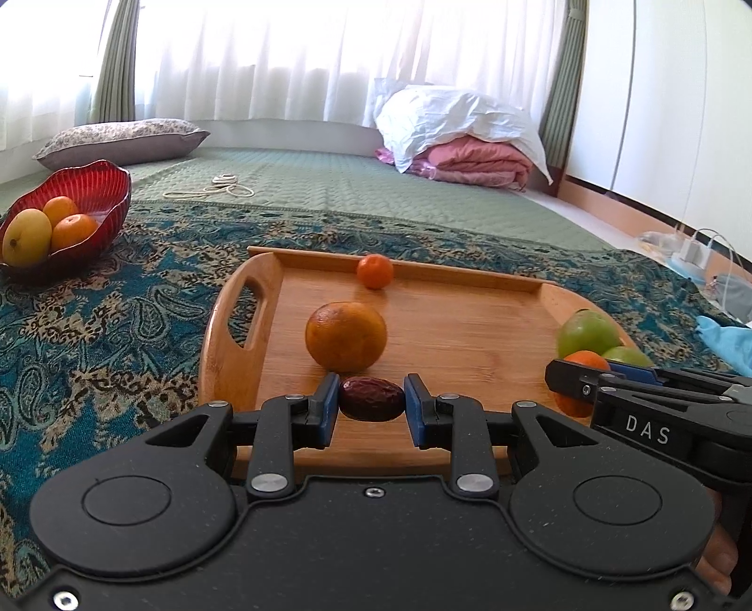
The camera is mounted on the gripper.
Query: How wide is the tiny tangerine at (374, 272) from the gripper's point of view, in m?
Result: I'd say 0.036 m.
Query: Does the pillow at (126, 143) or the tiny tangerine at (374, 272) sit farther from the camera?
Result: The pillow sits farther back.
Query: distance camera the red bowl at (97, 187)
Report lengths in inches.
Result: Around 14.5 in.
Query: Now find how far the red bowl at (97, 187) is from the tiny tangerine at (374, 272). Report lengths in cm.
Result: Just about 41.8 cm.
